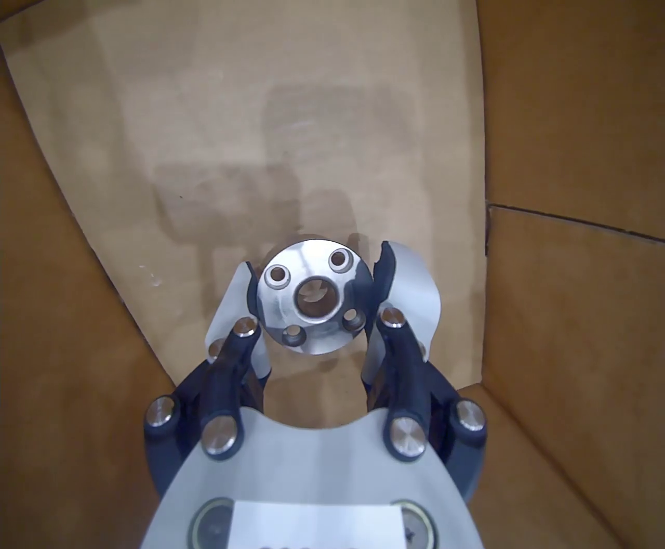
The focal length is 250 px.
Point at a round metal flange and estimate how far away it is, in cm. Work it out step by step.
Position in the image: (294, 283)
Endpoints: (301, 352), (323, 239)
Apparent span = sqrt((323 - 301)**2 + (352 - 239)**2) = 115 px
True span ~ 5.1 cm
Depth = focal length * true span / apparent span = 250 * 5.1 / 115 = 11.1 cm
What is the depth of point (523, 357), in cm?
14.4
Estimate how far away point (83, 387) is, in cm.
10.4
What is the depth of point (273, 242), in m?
0.134
